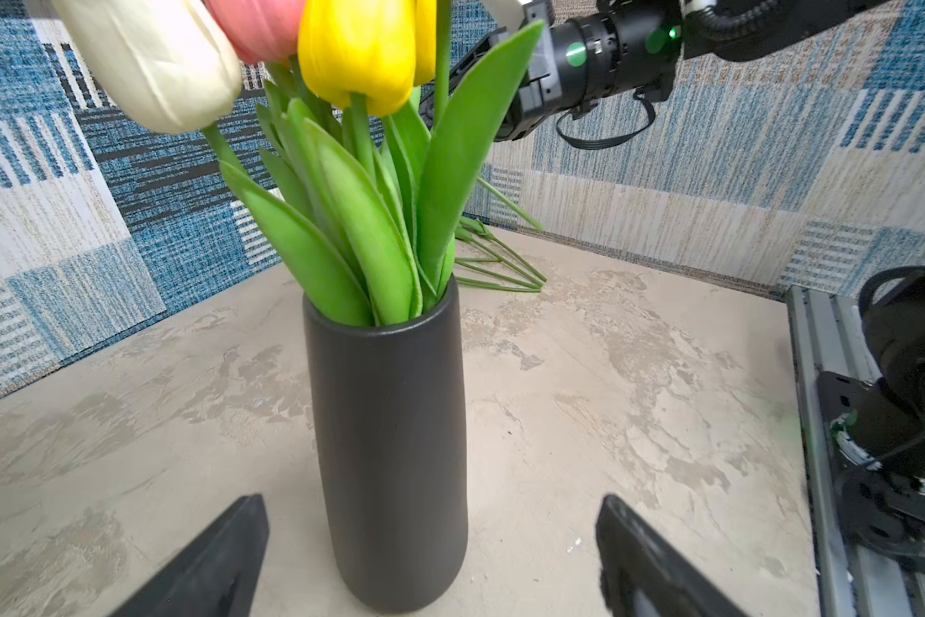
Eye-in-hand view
> Please indicate whether the black cylindrical vase is to the right or left of the gripper jaws in the image.
left
> What is the camera-frame offset (left/right, up/down, forward/back) of the black cylindrical vase at [387, 373] relative to the yellow tulip at [358, 19]? Measure in centimetres. Positive means right and up and forward.
+0.2, -9.7, +5.4
